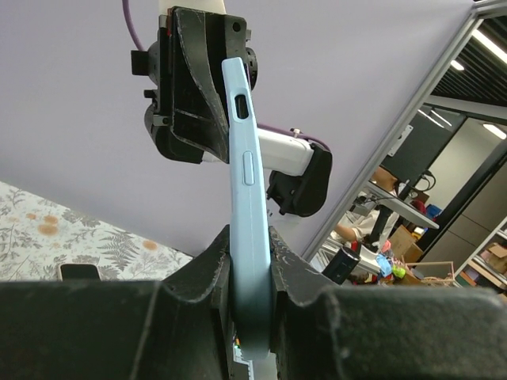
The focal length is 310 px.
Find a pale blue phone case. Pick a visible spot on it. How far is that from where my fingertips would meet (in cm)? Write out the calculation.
Where the fingertips would meet: at (250, 233), depth ≈ 14.9 cm
Pale blue phone case: at (250, 253), depth ≈ 9.8 cm
Forward = object depth - fingertip depth = 9.8 - 14.9 = -5.1 cm
Right of the fingertips ≈ 0.1 cm
Down from the fingertips ≈ 0.0 cm
Distance = √(forward² + right² + down²) = √((-5.1)² + 0.1² + 0.0²) = 5.1 cm
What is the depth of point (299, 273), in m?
0.088
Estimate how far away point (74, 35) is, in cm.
70.4
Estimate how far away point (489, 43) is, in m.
3.148
